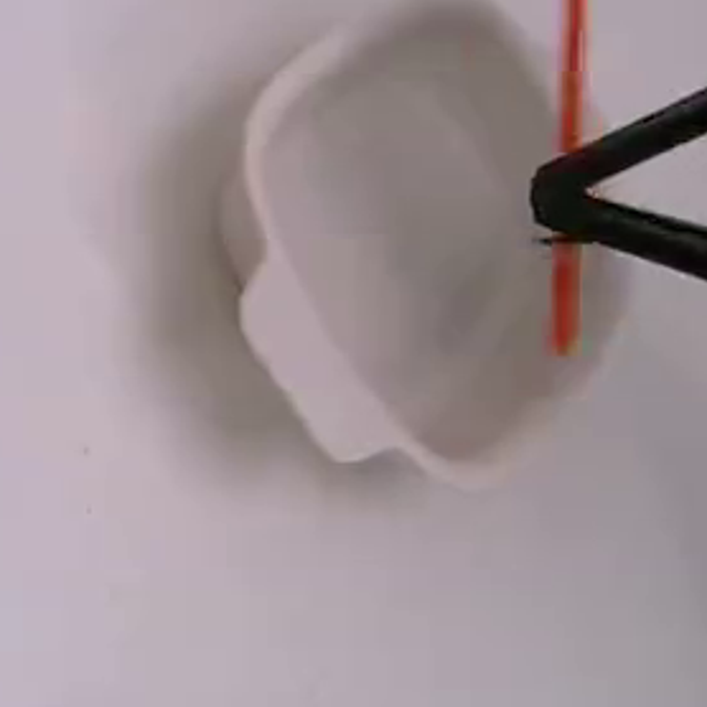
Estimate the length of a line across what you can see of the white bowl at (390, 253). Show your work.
Actual span ≈ 14.7 cm
Edges: (327, 39), (501, 474)
Apparent span = √((501 − 327)² + (474 − 39)²) = 469 px
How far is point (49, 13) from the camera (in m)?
0.29
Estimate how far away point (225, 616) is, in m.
0.27
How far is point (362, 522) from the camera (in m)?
0.32
